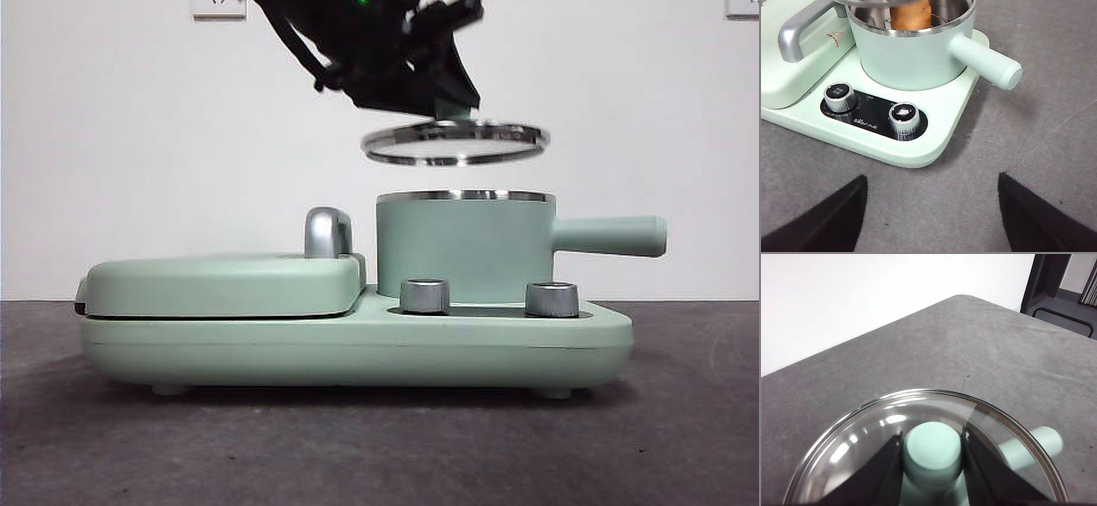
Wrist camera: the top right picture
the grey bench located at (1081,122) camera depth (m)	0.398
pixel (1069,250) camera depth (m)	0.071
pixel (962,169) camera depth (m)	0.358
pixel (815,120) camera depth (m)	0.340
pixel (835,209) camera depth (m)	0.093
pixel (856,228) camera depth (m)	0.110
